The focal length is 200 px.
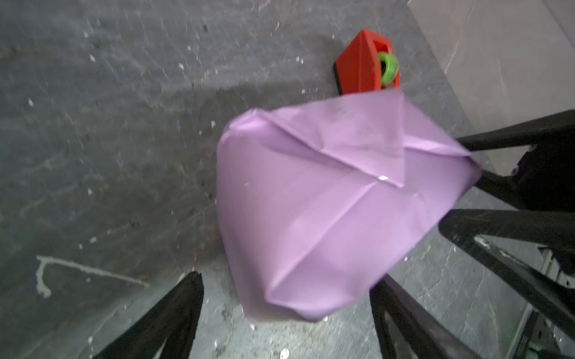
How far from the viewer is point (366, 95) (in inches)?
4.68

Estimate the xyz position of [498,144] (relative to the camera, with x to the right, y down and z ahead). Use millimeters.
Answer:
(140, -16, 132)

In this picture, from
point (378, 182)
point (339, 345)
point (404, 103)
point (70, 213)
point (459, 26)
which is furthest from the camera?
point (459, 26)

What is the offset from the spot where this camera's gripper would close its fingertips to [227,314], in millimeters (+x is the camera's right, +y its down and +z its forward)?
(-49, 62, 74)

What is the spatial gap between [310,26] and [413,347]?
15.44 inches

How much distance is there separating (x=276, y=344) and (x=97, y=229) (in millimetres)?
170

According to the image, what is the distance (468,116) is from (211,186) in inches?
27.14

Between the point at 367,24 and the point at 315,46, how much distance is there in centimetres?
18.8

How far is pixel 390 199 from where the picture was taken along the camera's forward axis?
85mm

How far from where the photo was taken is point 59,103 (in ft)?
0.533

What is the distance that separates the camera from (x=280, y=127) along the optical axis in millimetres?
96

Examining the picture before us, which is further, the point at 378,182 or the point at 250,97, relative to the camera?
the point at 250,97

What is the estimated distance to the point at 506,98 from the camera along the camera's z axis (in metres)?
0.488

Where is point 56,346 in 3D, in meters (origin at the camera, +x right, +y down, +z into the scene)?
(-0.144, 0.103, 0.126)

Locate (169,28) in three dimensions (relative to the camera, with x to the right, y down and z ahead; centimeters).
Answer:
(-13.2, -14.8, 22.4)

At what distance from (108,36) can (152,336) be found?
25.3 cm

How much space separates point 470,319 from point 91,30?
0.569m

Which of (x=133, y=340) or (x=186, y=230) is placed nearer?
(x=133, y=340)

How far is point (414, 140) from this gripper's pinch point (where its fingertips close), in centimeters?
9.6

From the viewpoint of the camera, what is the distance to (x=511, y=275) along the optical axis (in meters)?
0.096

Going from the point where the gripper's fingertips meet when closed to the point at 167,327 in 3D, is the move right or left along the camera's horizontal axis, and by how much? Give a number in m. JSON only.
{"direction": "left", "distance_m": 0.040}

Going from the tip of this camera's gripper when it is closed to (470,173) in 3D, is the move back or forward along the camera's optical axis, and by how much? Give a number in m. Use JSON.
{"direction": "forward", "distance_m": 0.021}

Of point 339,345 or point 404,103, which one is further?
point 339,345

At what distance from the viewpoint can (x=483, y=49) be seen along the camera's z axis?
502 mm

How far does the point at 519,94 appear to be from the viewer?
471mm

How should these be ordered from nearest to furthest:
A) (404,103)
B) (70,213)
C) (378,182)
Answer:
1. (378,182)
2. (404,103)
3. (70,213)

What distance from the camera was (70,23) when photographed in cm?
18.3
